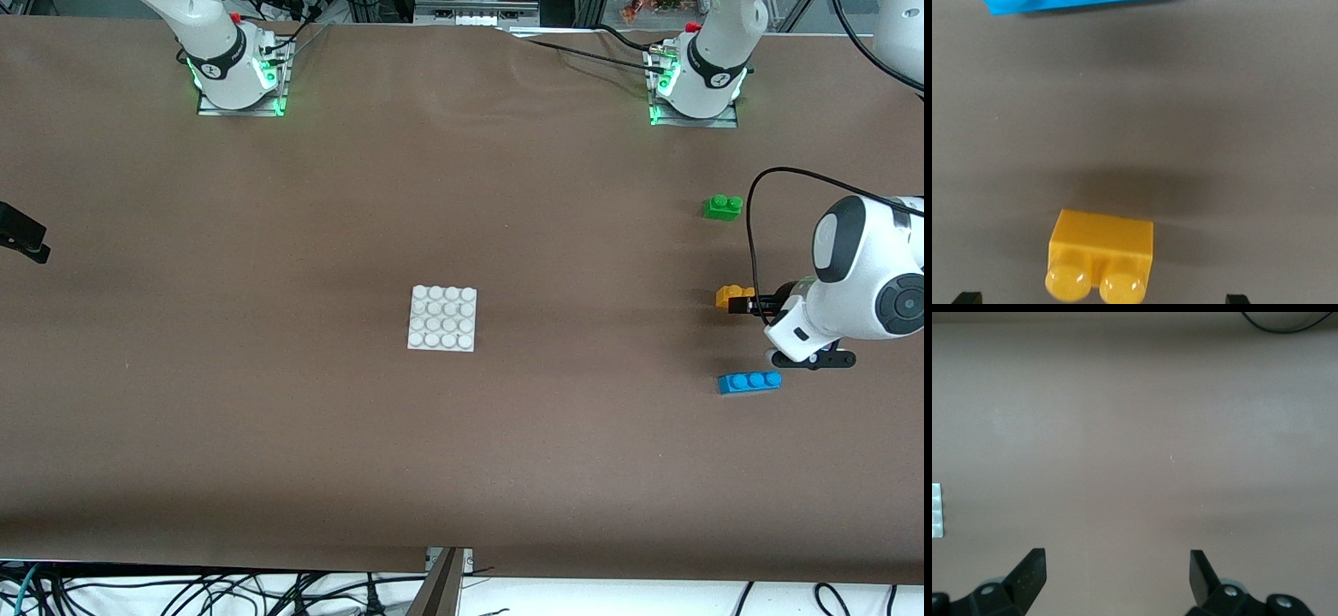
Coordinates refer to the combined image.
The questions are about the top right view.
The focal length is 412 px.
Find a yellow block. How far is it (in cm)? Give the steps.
Pixel: (1102, 253)
Edges: (1047, 253), (1151, 267)
Size in the image = sqrt((1151 - 1047)^2 + (267 - 253)^2) = 105 px
Physical size ≈ 6.2 cm
Distance = focal length * physical size / size in the image = 412 * 6.2 / 105 = 24.3 cm
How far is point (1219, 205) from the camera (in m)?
0.27
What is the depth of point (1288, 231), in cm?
27.6
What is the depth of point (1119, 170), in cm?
26.2
